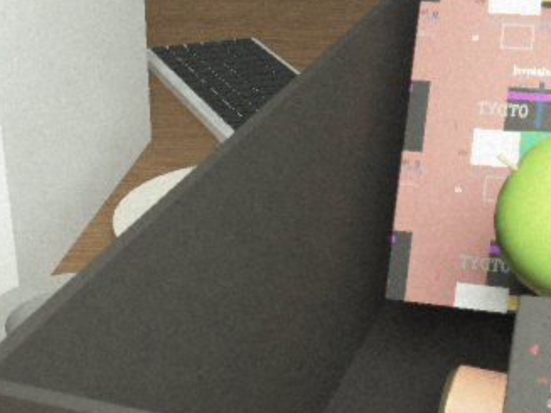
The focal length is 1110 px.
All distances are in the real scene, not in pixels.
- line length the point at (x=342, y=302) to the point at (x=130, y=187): 13 inches
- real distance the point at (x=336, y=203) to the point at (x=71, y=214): 12 inches
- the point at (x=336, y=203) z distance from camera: 24 inches
